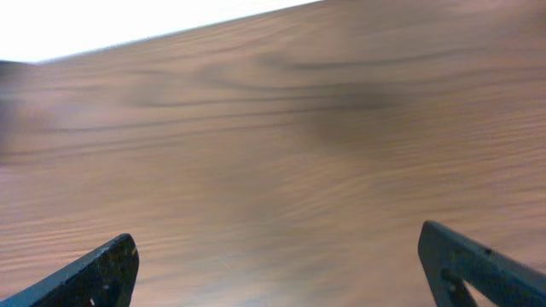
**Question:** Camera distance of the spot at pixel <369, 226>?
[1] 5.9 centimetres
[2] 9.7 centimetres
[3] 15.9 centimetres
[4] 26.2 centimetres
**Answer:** 4

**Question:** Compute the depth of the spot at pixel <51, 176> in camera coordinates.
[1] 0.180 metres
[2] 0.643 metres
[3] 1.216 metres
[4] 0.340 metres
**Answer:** 4

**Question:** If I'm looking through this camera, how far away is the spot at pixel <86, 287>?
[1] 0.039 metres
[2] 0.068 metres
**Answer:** 2

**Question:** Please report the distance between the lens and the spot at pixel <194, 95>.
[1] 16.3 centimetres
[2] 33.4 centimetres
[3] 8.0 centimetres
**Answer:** 2

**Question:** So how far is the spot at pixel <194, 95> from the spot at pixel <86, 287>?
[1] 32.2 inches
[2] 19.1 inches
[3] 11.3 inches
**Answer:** 3

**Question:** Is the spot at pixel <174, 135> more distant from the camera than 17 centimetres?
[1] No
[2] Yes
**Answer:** 2

